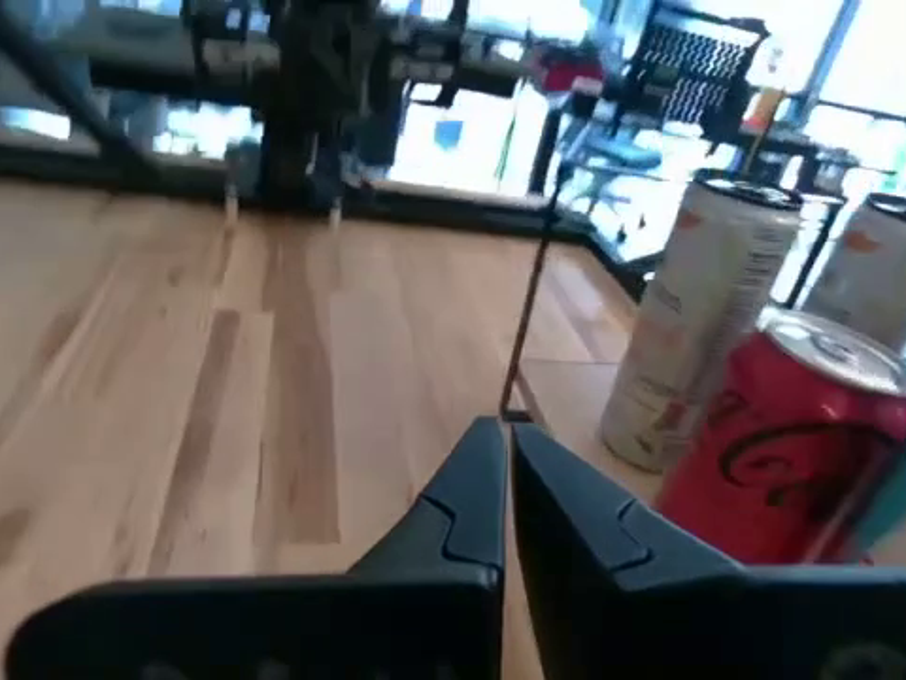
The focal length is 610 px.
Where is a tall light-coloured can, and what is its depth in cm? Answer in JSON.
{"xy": [735, 235], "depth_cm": 26.8}
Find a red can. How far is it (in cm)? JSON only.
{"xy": [805, 431], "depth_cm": 21.0}
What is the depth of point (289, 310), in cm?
49.9
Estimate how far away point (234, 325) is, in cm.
46.4
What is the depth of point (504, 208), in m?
0.794
